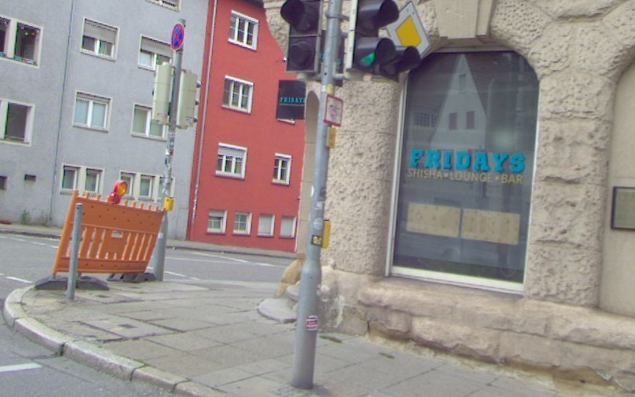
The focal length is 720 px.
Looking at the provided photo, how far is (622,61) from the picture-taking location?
607cm

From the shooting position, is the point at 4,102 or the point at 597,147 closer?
the point at 597,147

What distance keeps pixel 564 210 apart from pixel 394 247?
185 centimetres

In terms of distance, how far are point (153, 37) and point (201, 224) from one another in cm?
807

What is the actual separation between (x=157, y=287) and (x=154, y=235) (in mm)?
974

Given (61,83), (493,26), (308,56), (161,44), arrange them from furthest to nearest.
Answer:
(161,44), (61,83), (493,26), (308,56)

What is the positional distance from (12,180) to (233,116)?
1084 cm

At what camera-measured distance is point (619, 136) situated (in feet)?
20.3

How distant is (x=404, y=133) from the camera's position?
7.40 m

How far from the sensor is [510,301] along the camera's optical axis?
21.3 ft

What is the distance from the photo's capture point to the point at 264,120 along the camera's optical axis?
3513cm

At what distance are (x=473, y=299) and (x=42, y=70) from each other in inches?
911

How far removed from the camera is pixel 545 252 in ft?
20.5

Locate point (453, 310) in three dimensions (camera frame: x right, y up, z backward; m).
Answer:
(1.25, -0.99, -6.61)

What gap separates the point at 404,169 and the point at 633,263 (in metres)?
2.41

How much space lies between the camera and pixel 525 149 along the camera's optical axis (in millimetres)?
6758

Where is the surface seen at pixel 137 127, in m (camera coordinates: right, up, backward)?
(-7.39, 2.82, -30.16)

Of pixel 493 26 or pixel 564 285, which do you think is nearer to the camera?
pixel 564 285

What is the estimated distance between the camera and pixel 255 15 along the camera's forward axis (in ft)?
112

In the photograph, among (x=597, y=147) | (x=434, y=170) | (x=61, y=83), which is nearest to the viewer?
(x=597, y=147)

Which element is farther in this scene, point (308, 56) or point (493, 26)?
point (493, 26)

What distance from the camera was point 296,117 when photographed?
9451mm

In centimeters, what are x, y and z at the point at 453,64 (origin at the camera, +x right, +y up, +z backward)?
(137, 130, -722)
